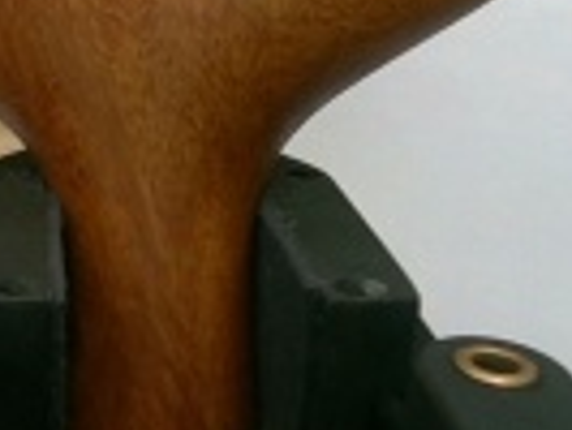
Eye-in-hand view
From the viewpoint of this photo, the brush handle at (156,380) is three inches away.
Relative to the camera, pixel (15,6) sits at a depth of three inches.
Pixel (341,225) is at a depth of four inches.
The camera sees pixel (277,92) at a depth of four inches.
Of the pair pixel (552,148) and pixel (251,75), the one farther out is pixel (552,148).
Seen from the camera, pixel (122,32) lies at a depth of three inches.
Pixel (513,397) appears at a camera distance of three inches.
